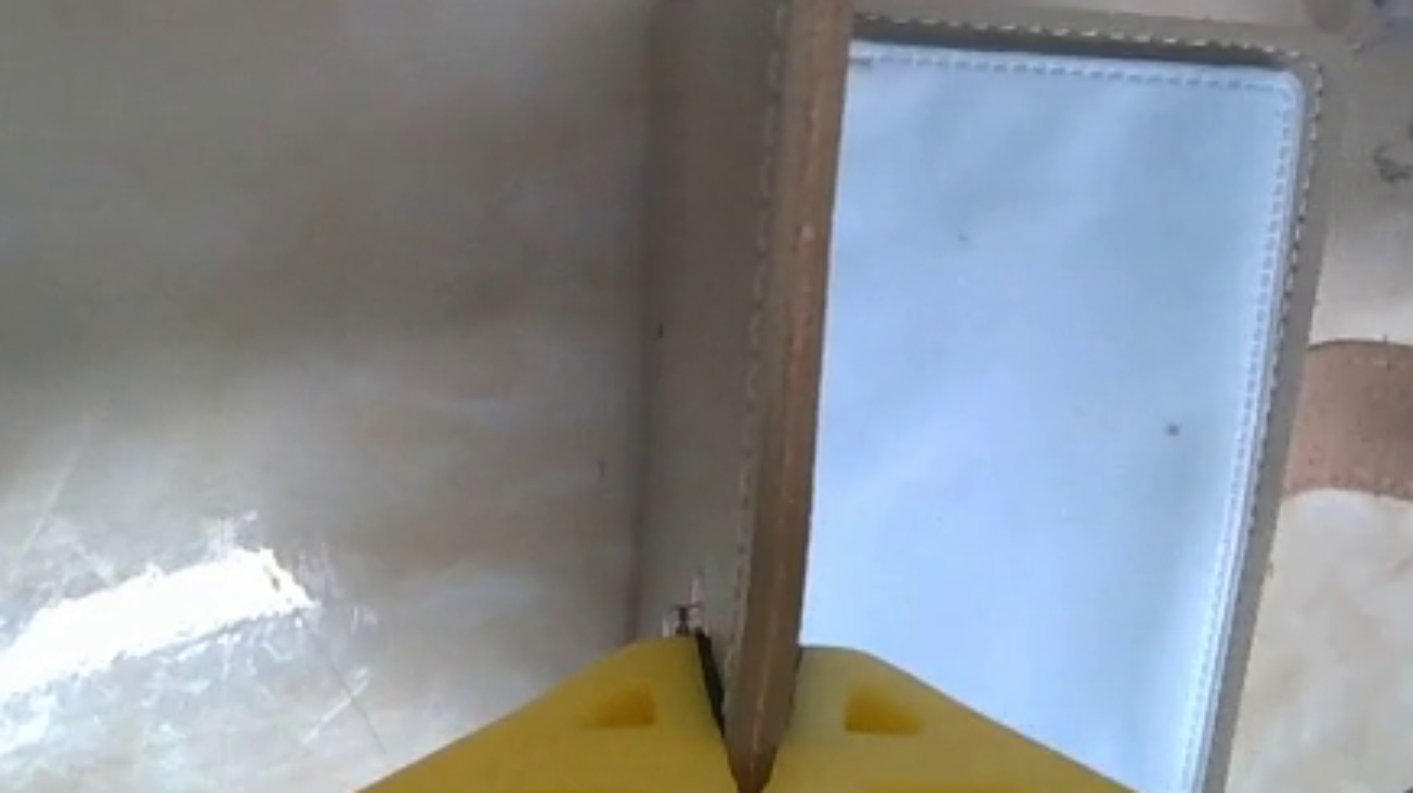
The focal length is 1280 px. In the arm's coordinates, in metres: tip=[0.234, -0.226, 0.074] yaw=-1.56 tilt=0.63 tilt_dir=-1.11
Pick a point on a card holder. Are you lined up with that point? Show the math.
Card holder: pixel (1057, 404)
Going straight down, the gripper lands at: (455, 467)
Offset right in the image ≈ 0.061 m
Offset up in the image ≈ 0.005 m
Image right, in the arm's axes = (cos(yaw), sin(yaw)) = (cos(-1.56), sin(-1.56)) = (0.011, -1.000)
Image up, in the arm's axes = (-sin(yaw), cos(yaw)) = (1.000, 0.011)
Move = offset right × image right + offset up × image up = 0.061 × (0.011, -1.000) + 0.005 × (1.000, 0.011) = (0.006, -0.061) m
Goal = tip + move = (0.234, -0.226) + (0.006, -0.061) = (0.240, -0.287) m
Distance to move = √(0.006² + (-0.061)²) = 0.061 m
Lined up (within 0.02 m)? 0.061 ≥ 0.02, so no
